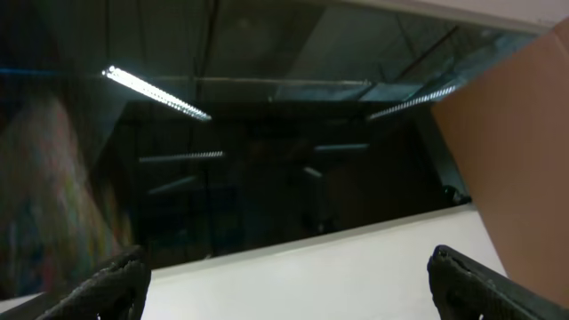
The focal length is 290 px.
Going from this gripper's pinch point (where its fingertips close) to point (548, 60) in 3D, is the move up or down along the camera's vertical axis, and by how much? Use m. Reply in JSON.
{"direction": "up", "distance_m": 0.298}

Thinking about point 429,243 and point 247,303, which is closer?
point 247,303

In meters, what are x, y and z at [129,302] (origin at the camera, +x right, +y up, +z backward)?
(-0.047, -0.042, -0.085)

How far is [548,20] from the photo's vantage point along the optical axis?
2.727 ft

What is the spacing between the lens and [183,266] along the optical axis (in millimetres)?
626

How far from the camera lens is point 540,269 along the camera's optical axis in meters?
0.848

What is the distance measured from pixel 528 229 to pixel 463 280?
41.27 inches

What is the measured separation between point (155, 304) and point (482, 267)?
65.3cm

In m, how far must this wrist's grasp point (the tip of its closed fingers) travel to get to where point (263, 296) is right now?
0.628

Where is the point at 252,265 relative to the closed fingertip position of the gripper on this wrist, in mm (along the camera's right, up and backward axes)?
(-78, -212, -580)

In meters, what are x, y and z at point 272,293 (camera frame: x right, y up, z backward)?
(-0.033, -0.309, -0.666)

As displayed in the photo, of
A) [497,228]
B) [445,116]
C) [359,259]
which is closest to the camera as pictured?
[359,259]

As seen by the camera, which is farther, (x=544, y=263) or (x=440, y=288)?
(x=544, y=263)

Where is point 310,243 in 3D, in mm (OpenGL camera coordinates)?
(62, -214, -748)

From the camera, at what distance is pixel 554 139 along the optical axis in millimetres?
765

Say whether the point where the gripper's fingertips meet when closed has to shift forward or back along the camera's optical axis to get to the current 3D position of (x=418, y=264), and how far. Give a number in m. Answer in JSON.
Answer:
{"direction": "forward", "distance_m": 0.734}

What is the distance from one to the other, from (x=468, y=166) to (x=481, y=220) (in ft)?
0.617

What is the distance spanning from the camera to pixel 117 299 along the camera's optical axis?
80 millimetres

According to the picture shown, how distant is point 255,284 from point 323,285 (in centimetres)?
17.1

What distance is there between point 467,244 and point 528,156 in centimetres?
32.3

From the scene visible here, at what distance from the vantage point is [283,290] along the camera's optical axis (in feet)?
2.217

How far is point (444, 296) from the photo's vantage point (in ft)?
0.284

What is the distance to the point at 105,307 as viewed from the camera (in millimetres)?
75

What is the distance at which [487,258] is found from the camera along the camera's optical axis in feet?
3.046

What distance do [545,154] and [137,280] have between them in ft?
3.395

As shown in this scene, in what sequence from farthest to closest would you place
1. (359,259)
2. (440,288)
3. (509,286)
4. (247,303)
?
(359,259) > (247,303) > (440,288) > (509,286)

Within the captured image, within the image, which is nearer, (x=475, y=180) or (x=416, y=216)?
(x=416, y=216)
